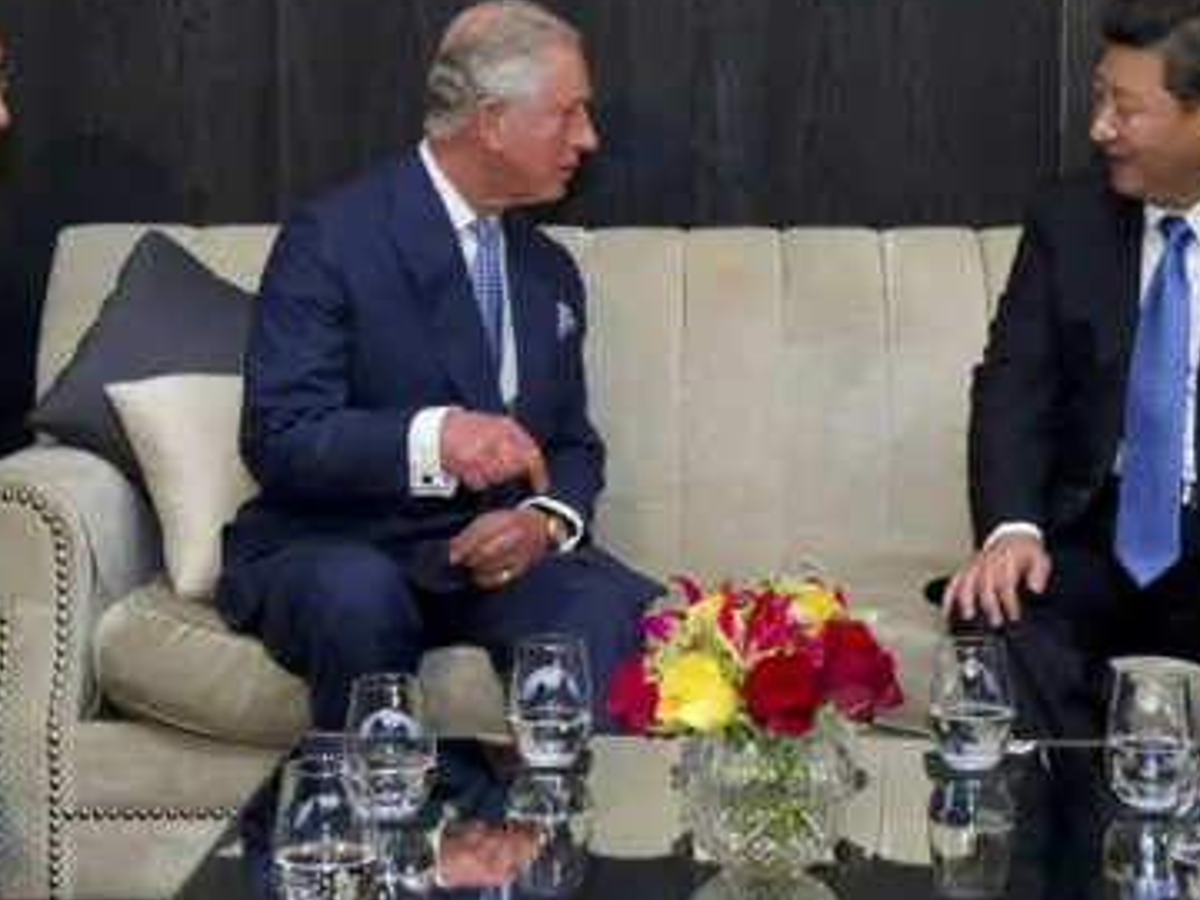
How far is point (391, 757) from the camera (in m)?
2.789
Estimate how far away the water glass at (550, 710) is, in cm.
298.4
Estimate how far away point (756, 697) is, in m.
2.578
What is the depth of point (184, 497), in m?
3.969
